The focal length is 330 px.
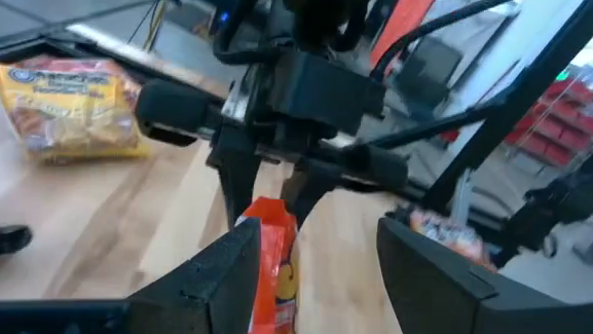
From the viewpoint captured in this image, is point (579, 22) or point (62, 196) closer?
point (62, 196)

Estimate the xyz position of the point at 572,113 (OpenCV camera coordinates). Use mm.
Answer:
(3106, -599, 3780)

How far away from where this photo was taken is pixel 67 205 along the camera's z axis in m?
0.305

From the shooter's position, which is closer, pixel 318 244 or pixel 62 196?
pixel 62 196

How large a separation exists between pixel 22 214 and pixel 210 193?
185 millimetres

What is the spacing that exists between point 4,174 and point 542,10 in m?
4.266

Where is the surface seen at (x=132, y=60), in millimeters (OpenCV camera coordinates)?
(-291, -189, 583)

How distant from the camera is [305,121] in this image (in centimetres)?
21.2

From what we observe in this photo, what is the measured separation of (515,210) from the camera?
802 millimetres

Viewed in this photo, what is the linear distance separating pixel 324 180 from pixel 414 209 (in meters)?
0.317

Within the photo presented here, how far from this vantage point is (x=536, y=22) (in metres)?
3.311

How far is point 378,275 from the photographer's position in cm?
42.6

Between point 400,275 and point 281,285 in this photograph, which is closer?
point 400,275

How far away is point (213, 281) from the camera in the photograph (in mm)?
64

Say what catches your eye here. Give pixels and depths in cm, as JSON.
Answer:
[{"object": "yellow packet", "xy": [61, 104], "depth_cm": 34.1}, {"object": "orange noodle packet", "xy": [271, 279], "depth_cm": 14.5}]

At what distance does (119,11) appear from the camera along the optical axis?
3182 mm

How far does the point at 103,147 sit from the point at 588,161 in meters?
0.791

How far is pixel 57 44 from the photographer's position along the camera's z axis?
50.3 centimetres
